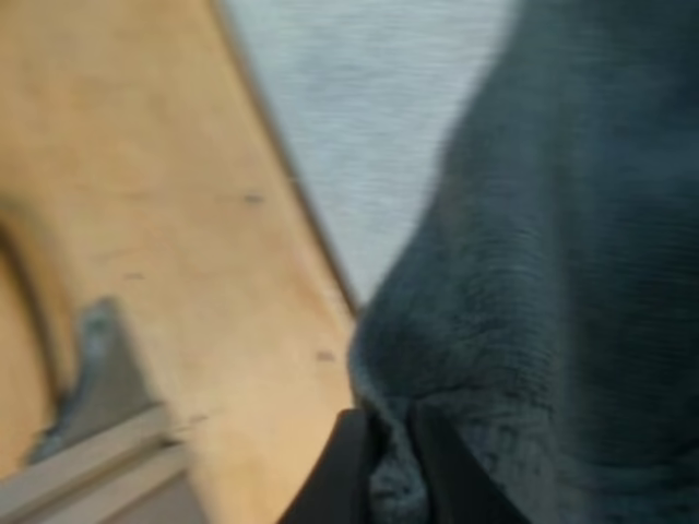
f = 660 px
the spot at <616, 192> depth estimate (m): 0.151
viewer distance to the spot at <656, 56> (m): 0.148
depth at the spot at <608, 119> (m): 0.151
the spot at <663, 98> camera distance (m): 0.148
